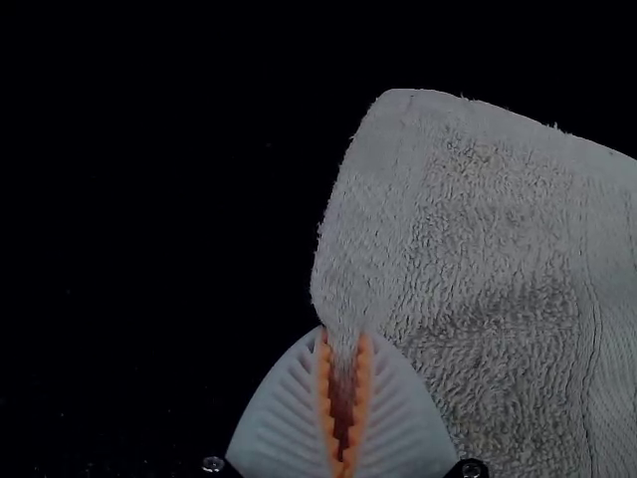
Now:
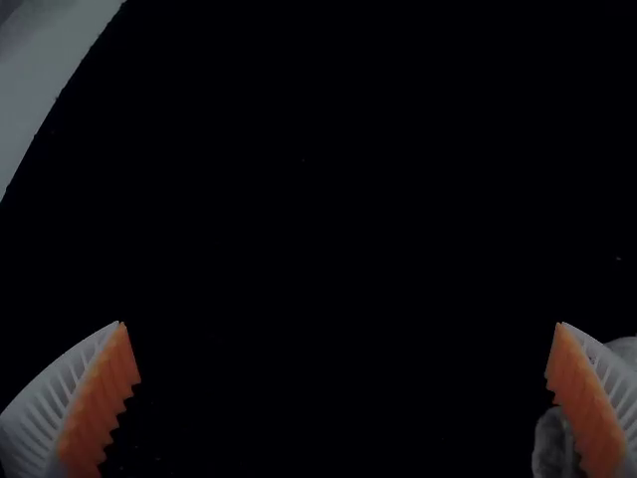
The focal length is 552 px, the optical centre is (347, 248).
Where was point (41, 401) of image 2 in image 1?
on the gripper
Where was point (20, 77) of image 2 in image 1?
out of view
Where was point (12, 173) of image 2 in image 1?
out of view
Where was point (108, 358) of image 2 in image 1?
on the gripper
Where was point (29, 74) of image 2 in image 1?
out of view
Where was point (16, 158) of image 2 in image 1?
out of view
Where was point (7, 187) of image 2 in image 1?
out of view
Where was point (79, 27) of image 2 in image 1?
out of view
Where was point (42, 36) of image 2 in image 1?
out of view
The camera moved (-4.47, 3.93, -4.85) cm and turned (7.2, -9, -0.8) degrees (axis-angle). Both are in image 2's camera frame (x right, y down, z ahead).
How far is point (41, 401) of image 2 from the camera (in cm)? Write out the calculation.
Match in image 1: it moves with the camera, so can't triangulate
Depth ≈ 9.3 cm
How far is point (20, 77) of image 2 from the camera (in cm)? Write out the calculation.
Match in image 1: out of view, so can't triangulate
Depth ≈ 35.3 cm
